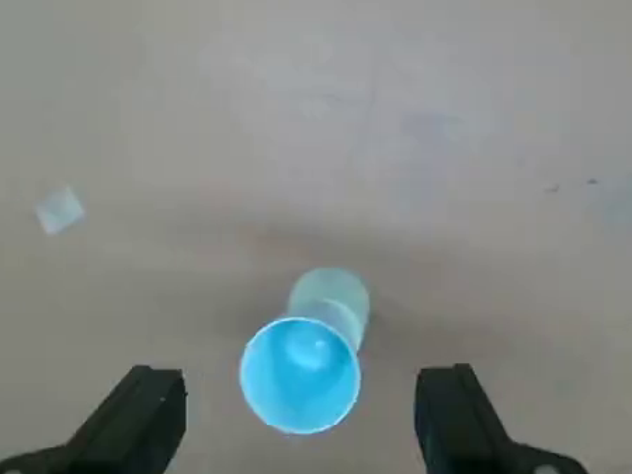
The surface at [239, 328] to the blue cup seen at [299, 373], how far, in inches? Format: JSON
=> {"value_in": 4.8}
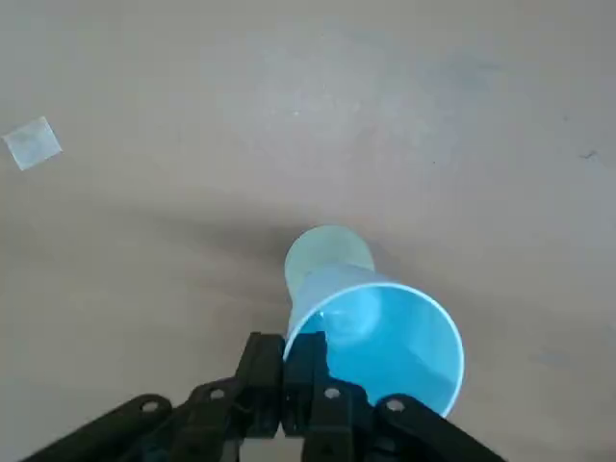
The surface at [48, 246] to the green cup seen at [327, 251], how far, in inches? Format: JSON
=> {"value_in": 9.5}
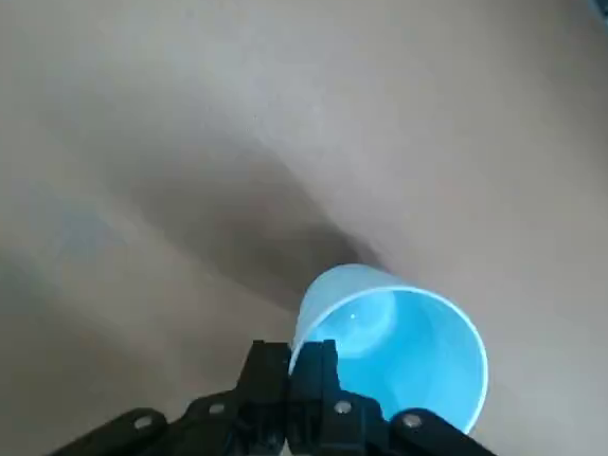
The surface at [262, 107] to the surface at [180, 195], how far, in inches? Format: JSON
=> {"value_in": 2.6}
